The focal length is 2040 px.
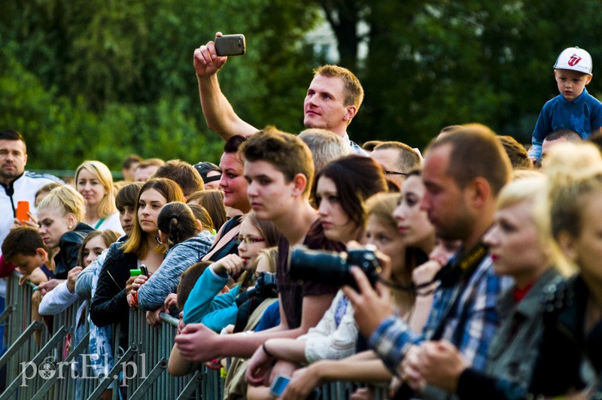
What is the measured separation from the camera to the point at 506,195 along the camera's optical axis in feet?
19.9

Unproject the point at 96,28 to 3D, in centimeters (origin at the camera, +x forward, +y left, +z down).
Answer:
(4418, 443, -373)

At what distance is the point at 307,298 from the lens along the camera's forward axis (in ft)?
27.1

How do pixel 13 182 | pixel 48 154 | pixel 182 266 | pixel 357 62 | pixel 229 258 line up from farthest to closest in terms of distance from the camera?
1. pixel 357 62
2. pixel 48 154
3. pixel 13 182
4. pixel 182 266
5. pixel 229 258

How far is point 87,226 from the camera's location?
16.8 m

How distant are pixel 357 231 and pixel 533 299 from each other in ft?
7.65

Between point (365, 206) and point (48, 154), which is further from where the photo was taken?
point (48, 154)

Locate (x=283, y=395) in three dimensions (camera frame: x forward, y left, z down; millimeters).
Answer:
(7735, 67, 745)

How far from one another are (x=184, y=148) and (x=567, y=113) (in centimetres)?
2902

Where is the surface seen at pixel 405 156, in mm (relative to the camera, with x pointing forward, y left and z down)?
(11354, -581, -246)

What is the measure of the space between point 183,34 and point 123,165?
1934 centimetres

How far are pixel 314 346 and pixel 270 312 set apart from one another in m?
1.59

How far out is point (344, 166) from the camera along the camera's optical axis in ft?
27.3

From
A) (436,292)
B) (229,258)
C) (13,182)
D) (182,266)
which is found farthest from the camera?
(13,182)

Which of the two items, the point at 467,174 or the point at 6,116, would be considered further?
the point at 6,116

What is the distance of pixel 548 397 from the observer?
5.63 metres

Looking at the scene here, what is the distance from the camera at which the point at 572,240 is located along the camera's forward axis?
5.55 meters

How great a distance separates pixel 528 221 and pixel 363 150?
666cm

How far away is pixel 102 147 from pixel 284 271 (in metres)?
35.0

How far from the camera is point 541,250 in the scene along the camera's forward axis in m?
5.94

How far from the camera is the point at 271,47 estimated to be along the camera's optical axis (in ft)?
190

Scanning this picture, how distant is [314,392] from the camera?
8.20 m

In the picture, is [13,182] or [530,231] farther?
[13,182]
